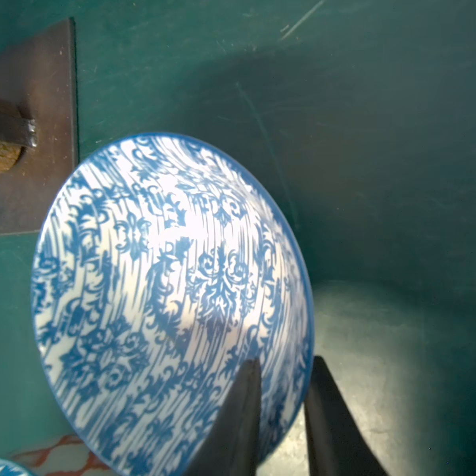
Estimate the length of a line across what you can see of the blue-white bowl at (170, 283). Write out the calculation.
Actual size ≈ 9.2 cm
Edge pixels: (141, 135), (197, 448)
Size in the image = √((197 − 141)² + (448 − 135)²) = 318 px
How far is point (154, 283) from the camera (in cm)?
13.7
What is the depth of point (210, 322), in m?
0.131
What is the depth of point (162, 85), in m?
0.169
